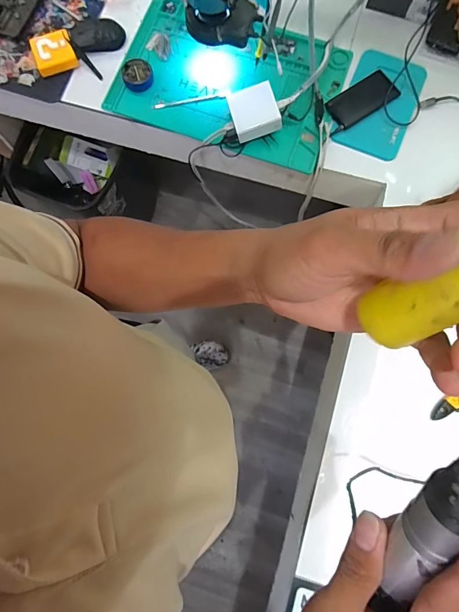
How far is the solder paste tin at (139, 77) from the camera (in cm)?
75.4
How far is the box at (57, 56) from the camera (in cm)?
75.9
